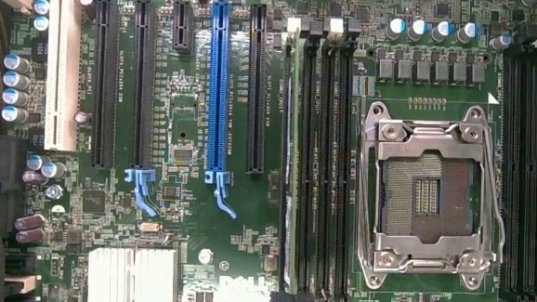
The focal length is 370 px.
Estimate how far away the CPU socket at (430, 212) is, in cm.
20.3
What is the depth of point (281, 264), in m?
0.200
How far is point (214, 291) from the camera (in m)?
0.200
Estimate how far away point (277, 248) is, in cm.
20.2
